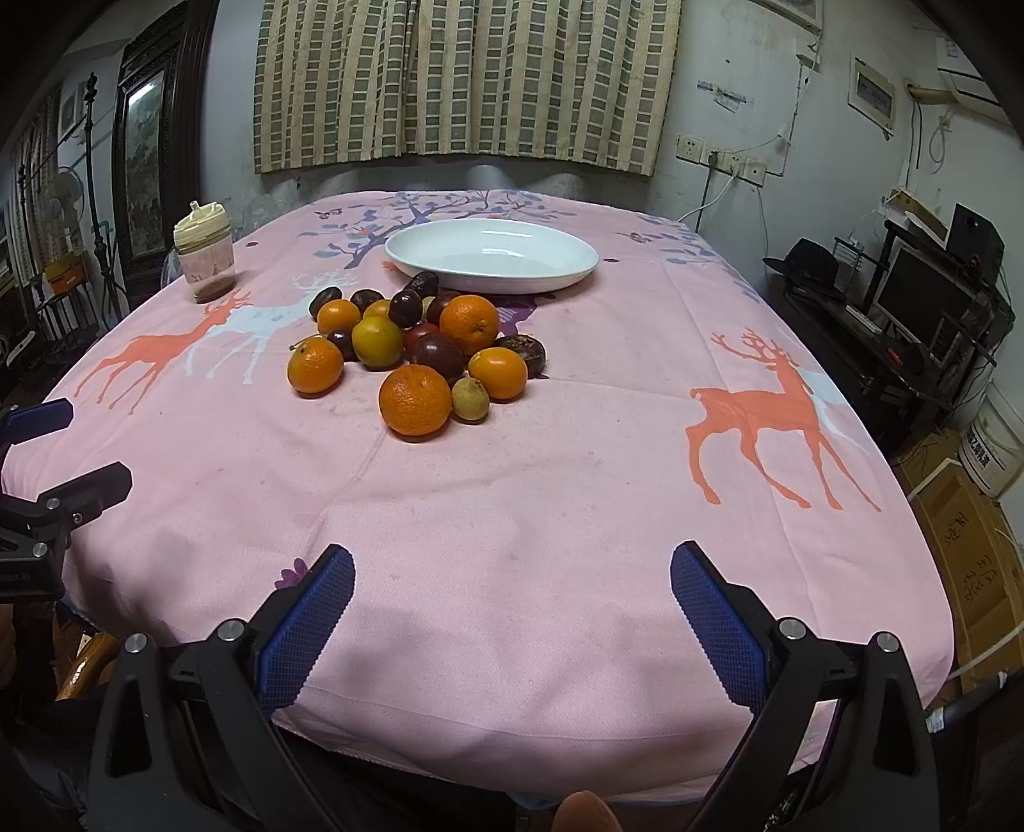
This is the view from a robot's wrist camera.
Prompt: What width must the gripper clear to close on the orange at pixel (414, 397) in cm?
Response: 4.3

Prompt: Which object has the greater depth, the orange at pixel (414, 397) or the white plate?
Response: white plate

